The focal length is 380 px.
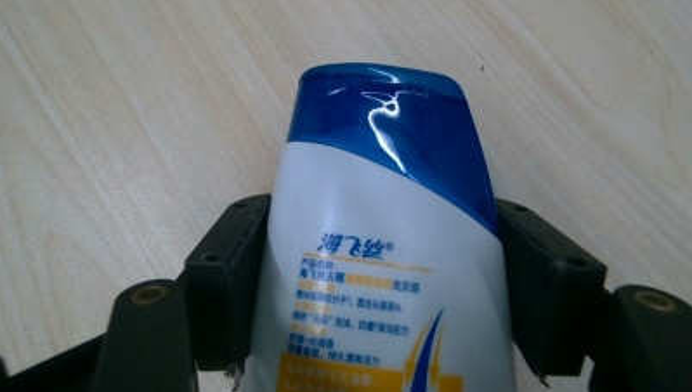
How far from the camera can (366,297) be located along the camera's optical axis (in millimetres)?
63

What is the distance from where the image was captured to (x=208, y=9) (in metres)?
0.128

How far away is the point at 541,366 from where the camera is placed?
2.79 inches

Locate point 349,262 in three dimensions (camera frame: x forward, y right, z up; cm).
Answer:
(6.4, 0.1, -1.1)

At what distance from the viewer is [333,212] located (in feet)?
0.220

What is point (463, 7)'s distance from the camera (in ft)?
0.424

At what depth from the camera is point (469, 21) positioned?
5.04 inches

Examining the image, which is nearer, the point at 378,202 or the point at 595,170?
the point at 378,202

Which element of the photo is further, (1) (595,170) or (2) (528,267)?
(1) (595,170)

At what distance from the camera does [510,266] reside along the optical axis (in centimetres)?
8.0

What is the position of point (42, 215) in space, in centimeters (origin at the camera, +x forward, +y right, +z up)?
(11.2, -9.3, -0.6)

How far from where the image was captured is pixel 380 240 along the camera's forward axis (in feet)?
0.214

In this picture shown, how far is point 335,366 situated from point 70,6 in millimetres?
150

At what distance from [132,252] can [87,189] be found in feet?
0.083

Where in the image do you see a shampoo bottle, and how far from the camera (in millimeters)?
[387, 245], 65 millimeters

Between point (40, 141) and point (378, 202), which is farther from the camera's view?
point (40, 141)

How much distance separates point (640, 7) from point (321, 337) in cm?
15.2

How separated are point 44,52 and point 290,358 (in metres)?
0.136
